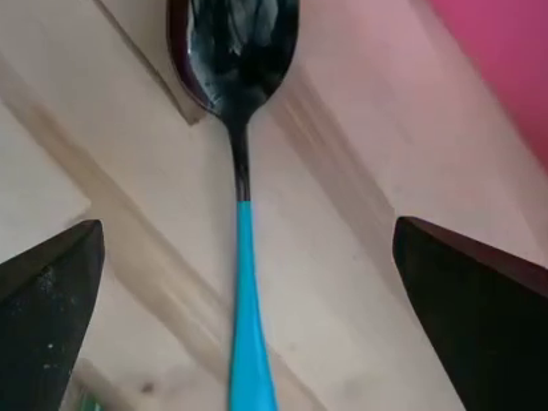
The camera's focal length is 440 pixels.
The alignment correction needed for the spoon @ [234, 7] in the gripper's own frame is 0.2 in left and 2.2 in up.
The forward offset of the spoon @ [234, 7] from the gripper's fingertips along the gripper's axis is 1.5 in.
